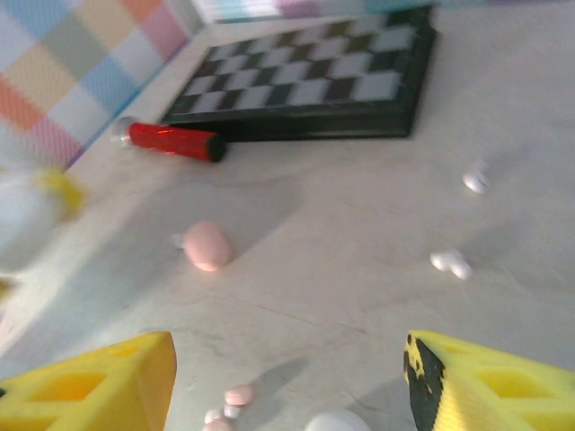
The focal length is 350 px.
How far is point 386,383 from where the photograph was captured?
24.9 centimetres

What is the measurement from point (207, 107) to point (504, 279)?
40.1 cm

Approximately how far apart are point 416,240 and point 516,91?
0.188 meters

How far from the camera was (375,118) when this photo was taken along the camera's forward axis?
358mm

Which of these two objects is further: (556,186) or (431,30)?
(431,30)

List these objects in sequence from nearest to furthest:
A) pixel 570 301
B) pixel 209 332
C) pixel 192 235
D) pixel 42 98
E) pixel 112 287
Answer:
pixel 570 301 < pixel 209 332 < pixel 192 235 < pixel 112 287 < pixel 42 98

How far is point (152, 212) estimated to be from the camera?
47.3 centimetres

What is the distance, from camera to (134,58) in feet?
2.446

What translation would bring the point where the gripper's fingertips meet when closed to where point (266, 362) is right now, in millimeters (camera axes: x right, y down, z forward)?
(-16, 86, 201)

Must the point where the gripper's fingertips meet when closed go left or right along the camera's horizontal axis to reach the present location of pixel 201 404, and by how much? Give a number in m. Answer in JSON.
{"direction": "left", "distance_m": 0.070}

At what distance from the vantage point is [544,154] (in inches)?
11.58

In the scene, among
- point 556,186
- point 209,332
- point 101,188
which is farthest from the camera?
point 101,188

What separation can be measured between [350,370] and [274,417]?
2.70 inches

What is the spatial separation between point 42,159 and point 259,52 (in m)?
0.466

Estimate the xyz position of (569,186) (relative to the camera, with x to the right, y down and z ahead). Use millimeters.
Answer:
(223, -24, 272)

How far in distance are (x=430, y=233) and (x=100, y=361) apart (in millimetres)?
277

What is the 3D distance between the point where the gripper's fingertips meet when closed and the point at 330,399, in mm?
196

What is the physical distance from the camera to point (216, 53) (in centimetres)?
57.0

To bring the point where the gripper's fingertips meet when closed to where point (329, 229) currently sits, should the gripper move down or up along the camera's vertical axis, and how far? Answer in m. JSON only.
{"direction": "up", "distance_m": 0.023}

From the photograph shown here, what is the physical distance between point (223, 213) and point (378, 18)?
0.309 metres

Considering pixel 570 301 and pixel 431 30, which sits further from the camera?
pixel 431 30

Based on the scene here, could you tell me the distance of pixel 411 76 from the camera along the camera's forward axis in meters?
0.354

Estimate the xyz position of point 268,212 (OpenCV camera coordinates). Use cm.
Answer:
(-1.6, -0.5, 38.7)

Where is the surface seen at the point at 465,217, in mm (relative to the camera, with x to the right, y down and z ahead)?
(152, 1, 293)

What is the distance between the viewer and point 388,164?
0.356 meters

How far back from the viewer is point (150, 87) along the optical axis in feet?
2.334

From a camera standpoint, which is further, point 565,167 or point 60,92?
point 60,92
